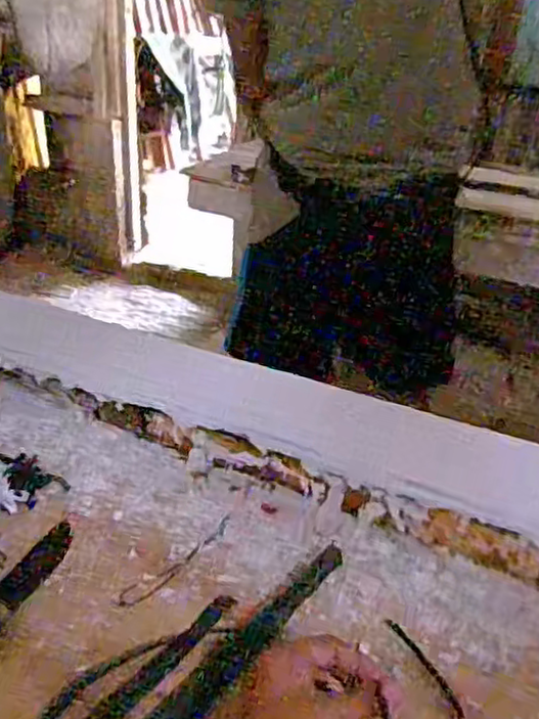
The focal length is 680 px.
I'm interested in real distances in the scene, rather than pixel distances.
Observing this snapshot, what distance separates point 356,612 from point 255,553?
100mm

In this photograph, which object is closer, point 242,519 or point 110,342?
point 242,519

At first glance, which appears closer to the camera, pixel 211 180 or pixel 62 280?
pixel 211 180

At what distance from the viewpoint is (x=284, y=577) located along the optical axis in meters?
0.58

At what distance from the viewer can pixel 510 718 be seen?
502 millimetres

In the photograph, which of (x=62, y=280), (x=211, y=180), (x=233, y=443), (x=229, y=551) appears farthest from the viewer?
(x=62, y=280)

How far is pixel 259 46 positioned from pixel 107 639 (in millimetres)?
893

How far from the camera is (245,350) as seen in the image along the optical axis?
4.184ft

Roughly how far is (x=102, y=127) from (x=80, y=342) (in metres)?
1.81

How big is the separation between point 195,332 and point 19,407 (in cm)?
174.1

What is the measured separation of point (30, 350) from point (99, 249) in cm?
181.0

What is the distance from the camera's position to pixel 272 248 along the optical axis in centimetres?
125.0

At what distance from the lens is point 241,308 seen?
127.0cm

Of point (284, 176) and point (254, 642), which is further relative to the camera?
point (284, 176)

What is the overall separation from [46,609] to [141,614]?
0.08m

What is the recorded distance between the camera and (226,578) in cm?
58.1

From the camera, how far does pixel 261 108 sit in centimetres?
112.3

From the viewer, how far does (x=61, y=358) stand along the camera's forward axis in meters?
1.13

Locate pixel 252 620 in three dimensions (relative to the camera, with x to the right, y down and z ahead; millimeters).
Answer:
(-16, 206, 540)

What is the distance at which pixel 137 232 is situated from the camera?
9.458 ft

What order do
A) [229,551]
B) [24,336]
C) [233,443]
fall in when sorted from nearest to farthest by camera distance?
[229,551] → [233,443] → [24,336]

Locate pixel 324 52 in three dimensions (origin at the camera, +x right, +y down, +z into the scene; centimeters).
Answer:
(7.9, -46.7, 106.5)

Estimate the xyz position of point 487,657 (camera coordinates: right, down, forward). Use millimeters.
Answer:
(164, 229, 547)
